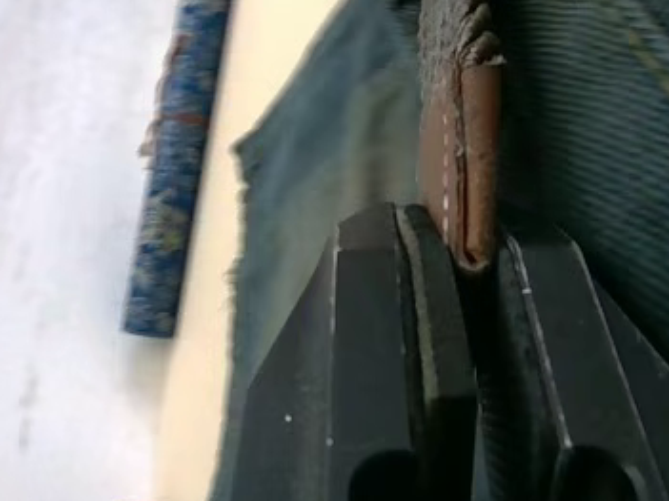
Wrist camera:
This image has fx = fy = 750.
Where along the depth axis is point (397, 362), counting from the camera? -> 6.4cm
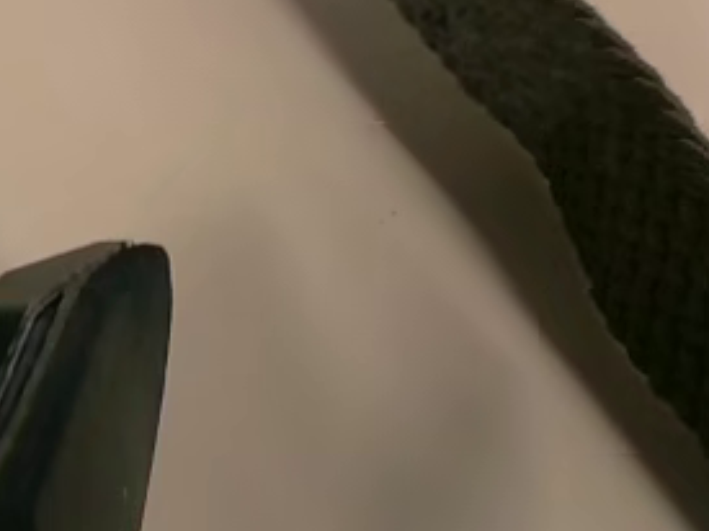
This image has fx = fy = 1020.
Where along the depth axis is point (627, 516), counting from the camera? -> 12.1cm
